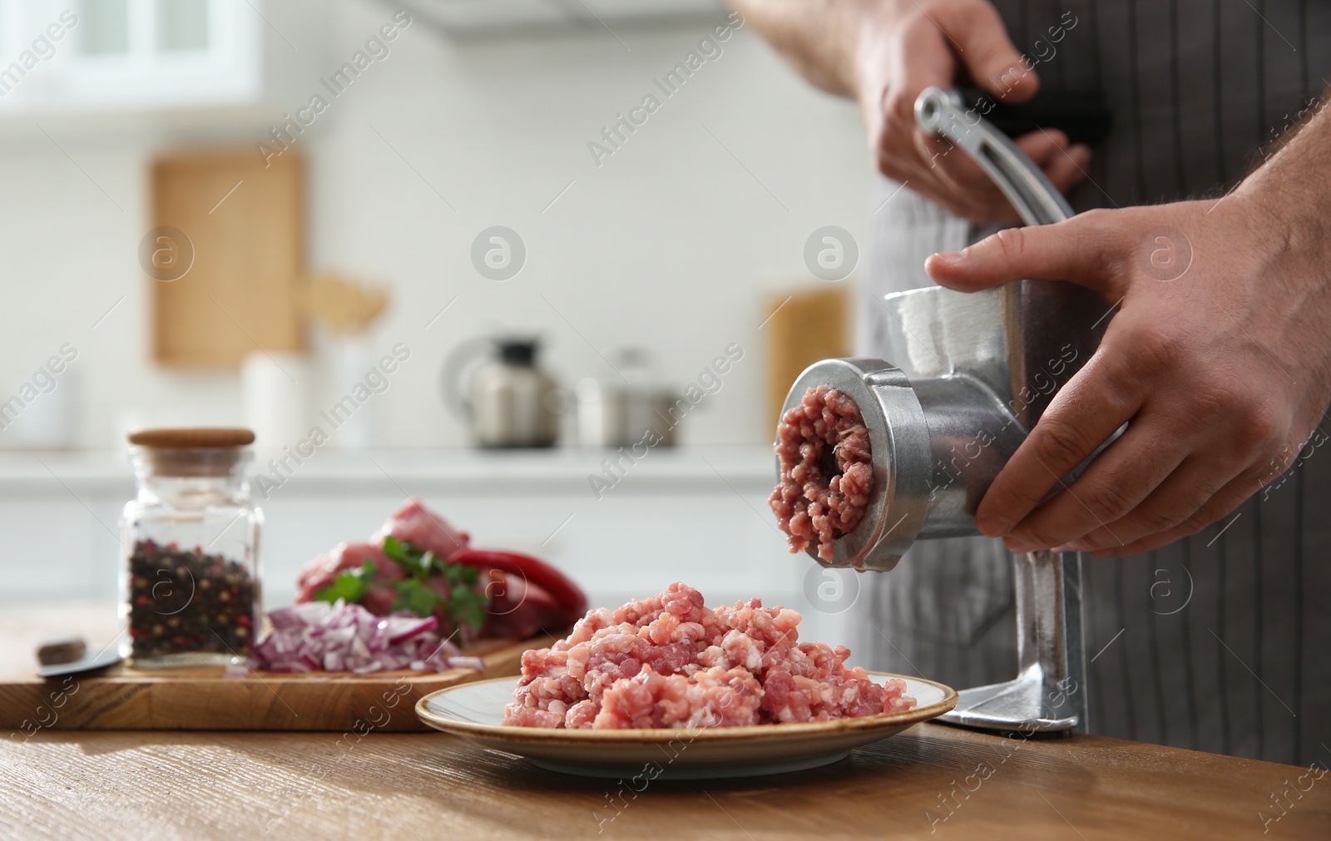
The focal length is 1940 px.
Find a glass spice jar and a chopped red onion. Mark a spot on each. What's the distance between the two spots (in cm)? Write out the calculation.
Glass spice jar: at (190, 551), depth ≈ 96.4 cm
Chopped red onion: at (353, 641), depth ≈ 91.4 cm
Difference across the image ≈ 9.8 cm
Depth difference = 96.4 − 91.4 = 5.0 cm
Distance = √(difference across the image² + depth difference²) = √(9.8² + 5.0²) = 11.0 cm
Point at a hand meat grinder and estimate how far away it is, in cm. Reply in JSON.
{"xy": [973, 428], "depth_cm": 78.5}
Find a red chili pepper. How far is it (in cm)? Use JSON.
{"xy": [530, 575], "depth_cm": 104.3}
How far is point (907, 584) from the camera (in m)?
1.096
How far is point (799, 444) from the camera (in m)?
0.806
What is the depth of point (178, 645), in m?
0.943
